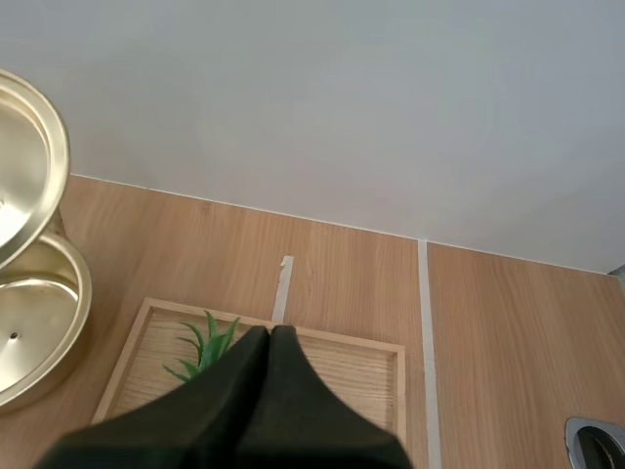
From the camera's viewpoint, the farther of the spot at pixel (144, 55) and the spot at pixel (82, 165) is the spot at pixel (82, 165).
Along the camera's viewing axis, the spot at pixel (294, 202) is 45.7 centimetres out.
Comparing the spot at pixel (345, 254) with the spot at pixel (18, 430), the object at greater depth is the spot at pixel (345, 254).
As far as I can tell, the spot at pixel (160, 36) is 29.7 centimetres from the camera.
The straight-line distance between the spot at pixel (18, 430) and the spot at pixel (144, 55) is 33.0 centimetres.
The image puts the spot at pixel (525, 453) at a depth of 36.0 centimetres.
